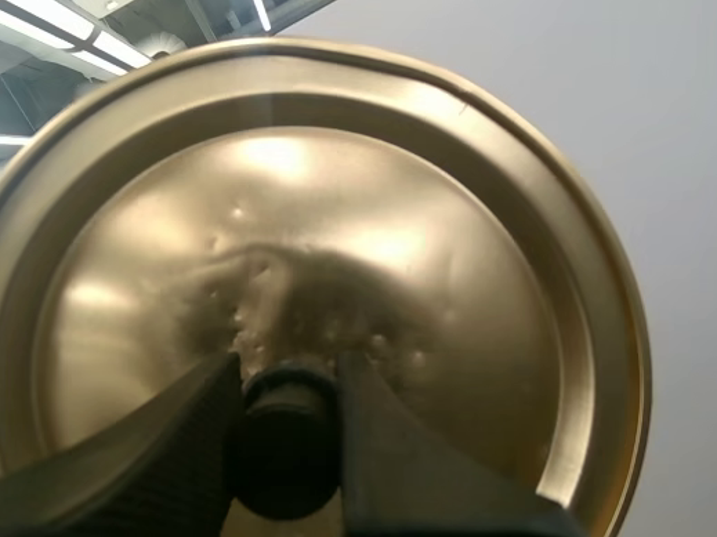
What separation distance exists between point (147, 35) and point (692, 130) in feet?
10.663

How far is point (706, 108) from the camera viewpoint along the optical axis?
0.369 metres

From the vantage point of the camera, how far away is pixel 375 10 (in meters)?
0.341

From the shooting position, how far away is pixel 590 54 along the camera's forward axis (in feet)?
1.172

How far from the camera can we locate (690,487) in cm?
43.9

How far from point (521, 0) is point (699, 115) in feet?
0.487

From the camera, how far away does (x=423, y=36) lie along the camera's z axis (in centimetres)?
34.6

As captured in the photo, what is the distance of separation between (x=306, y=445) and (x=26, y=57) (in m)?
3.076

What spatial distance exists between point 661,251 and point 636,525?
22.4cm

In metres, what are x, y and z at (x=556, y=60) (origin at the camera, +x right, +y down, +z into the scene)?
(0.133, -0.141, 0.356)

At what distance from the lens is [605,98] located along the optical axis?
14.29 inches

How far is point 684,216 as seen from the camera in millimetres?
386

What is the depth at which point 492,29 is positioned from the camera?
0.350 metres

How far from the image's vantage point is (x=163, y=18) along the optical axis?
2992mm

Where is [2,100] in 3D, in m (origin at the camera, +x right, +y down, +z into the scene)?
(-1.740, -0.823, 2.520)

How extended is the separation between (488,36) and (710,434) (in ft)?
1.150

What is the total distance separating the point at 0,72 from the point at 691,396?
3.031m

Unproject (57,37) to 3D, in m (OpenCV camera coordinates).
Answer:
(-1.299, -0.996, 2.219)
